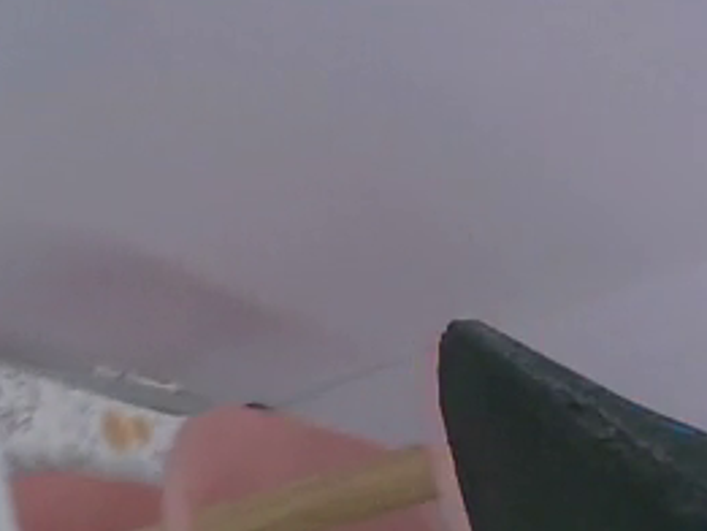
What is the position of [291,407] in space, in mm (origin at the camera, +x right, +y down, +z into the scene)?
(-70, 155, 1181)

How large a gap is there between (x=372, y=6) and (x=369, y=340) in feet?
1.775

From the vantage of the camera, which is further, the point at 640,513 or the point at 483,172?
the point at 483,172

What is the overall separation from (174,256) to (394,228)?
172 millimetres

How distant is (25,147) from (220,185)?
0.148 m

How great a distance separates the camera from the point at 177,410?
104.6 centimetres

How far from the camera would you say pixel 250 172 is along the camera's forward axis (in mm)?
696

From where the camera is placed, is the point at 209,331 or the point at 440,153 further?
the point at 209,331

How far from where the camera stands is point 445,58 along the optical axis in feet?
2.083

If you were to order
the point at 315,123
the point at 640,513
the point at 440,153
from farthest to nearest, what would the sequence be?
the point at 440,153 → the point at 315,123 → the point at 640,513

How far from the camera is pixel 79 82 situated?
1.812 feet

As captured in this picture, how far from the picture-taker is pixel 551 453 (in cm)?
11.7

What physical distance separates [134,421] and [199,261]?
22.5cm

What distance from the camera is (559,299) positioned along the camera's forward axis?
1.094m

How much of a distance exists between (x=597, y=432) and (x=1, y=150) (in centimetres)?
53.7

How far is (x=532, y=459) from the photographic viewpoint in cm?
12.2

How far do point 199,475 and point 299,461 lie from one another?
0.134 m

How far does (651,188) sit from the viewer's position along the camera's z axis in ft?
2.951

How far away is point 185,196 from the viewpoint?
2.293 ft

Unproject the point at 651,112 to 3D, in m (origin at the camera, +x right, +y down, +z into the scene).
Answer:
(0.198, -0.105, 0.773)

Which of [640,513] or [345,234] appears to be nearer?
[640,513]

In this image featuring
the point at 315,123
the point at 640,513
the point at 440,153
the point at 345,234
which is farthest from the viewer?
the point at 345,234

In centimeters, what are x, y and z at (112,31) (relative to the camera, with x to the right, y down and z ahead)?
(-12.1, -11.8, 52.1)
